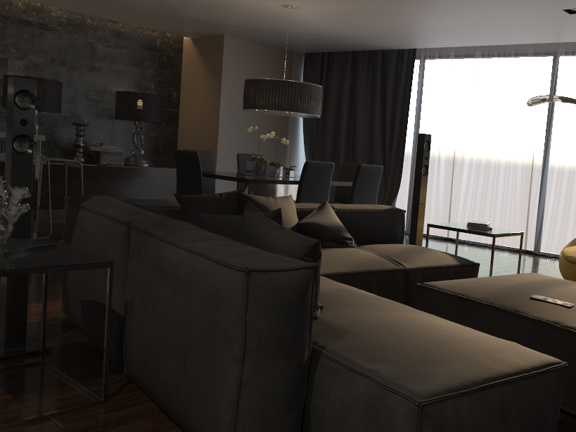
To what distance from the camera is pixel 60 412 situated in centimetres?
245

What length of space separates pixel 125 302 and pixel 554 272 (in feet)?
15.9

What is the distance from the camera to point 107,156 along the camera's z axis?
8130 millimetres

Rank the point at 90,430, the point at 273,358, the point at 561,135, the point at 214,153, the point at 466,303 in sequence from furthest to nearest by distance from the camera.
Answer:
the point at 214,153
the point at 561,135
the point at 466,303
the point at 90,430
the point at 273,358

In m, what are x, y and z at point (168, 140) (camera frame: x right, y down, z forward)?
(-1.68, -1.08, 9.16)

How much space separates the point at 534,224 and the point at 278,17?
3.91m

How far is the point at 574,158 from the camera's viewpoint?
6952 mm

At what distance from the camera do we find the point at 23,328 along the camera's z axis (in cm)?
313

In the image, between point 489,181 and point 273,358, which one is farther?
point 489,181

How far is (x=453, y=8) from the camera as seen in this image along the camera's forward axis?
565 cm

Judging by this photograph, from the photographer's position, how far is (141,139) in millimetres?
8496

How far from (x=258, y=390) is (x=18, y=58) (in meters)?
6.96

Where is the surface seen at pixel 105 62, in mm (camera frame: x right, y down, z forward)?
(-2341, -1998, 8416)

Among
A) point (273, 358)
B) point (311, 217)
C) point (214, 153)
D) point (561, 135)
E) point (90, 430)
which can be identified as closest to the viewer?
point (273, 358)

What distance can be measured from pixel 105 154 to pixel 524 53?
211 inches

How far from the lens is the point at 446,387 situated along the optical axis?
5.81 ft

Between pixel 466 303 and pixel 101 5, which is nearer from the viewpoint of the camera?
pixel 466 303

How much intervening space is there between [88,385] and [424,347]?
58.0 inches

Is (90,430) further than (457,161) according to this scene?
No

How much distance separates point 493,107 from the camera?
25.2 feet

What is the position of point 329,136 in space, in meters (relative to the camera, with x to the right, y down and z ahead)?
(0.61, -1.17, 9.13)

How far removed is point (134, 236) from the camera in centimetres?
271

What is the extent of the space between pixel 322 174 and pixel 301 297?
3683 millimetres
